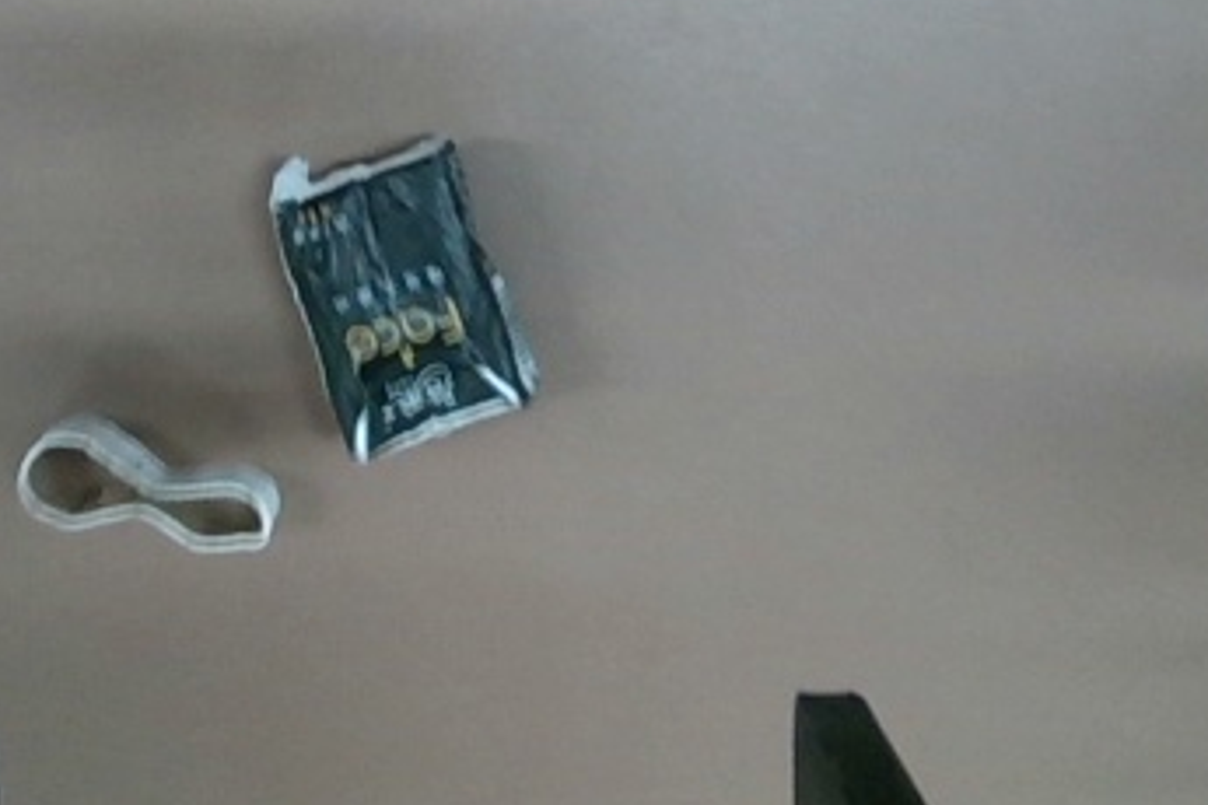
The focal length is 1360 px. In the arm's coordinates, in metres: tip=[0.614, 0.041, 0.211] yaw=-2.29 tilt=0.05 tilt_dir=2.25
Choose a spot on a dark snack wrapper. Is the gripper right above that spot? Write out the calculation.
Dark snack wrapper: at (411, 320)
Spot straight below the gripper: (442, 344)
Error right in the picture ≈ -0.007 m
Error up in the picture ≈ 0.007 m
Picture right, in the arm's axes = (cos(yaw), sin(yaw)) = (cos(-2.29), sin(-2.29)) = (-0.659, -0.752)
Picture up, in the arm's axes = (-sin(yaw), cos(yaw)) = (0.752, -0.659)
Move = error right × picture right + error up × picture up = -0.007 × (-0.659, -0.752) + 0.007 × (0.752, -0.659) = (0.010, 0.001) m
Goal = tip + move = (0.614, 0.041) + (0.010, 0.001) = (0.624, 0.042) m
Length of the move = √(0.010² + 0.001²) = 0.010 m
Lined up (within 0.02 m)? 0.010 < 0.02, so yes
